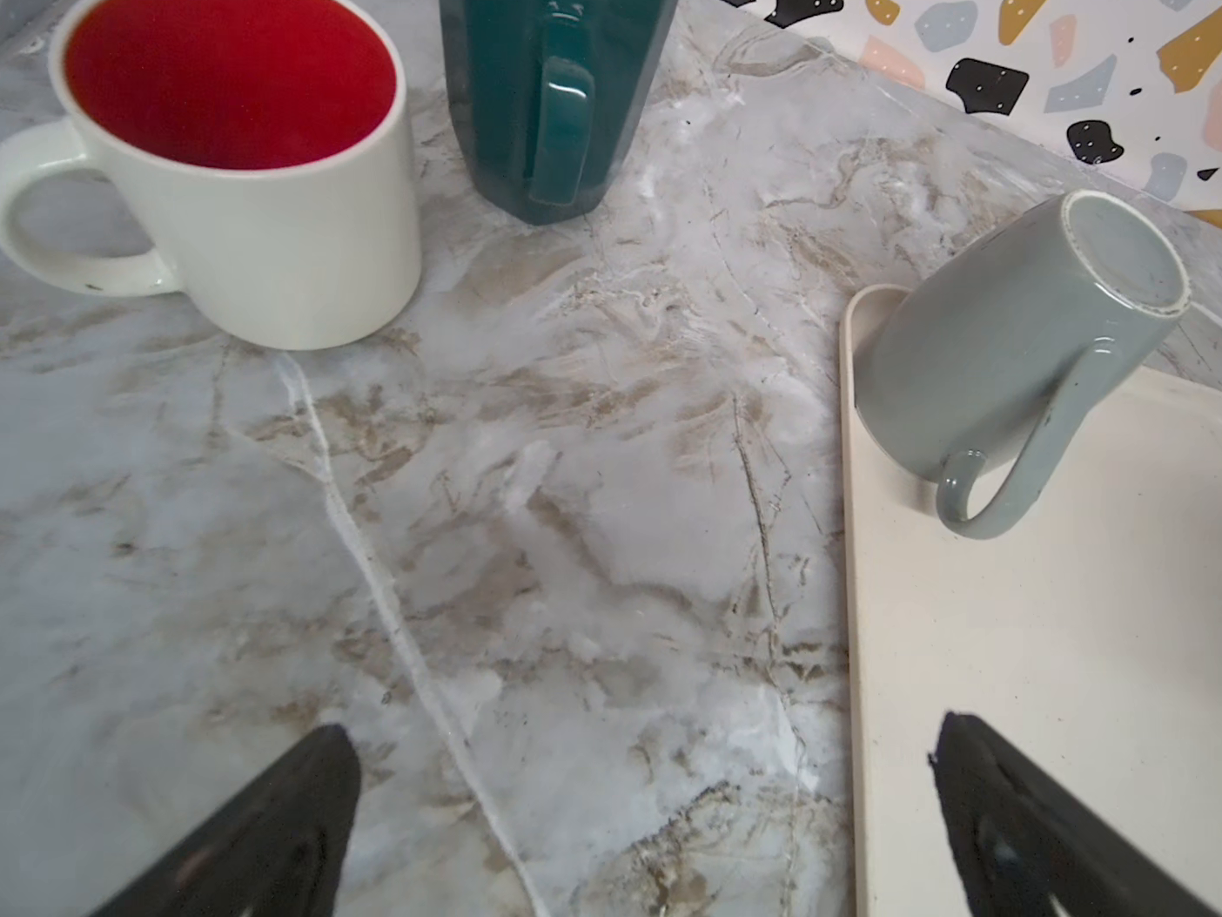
Width of the mug located at [1023, 330] please. In cm, please. 7.1 centimeters
Looking at this photo, is the marble or the beige tray farther from where the picture was taken? the beige tray
How far apart, point to point, are the handle located at [43, 152] and the marble located at [483, 534], in cm? 15.1 centimeters
Of the mug located at [1023, 330] and the handle located at [43, 152], which lies nearer to the camera? the handle
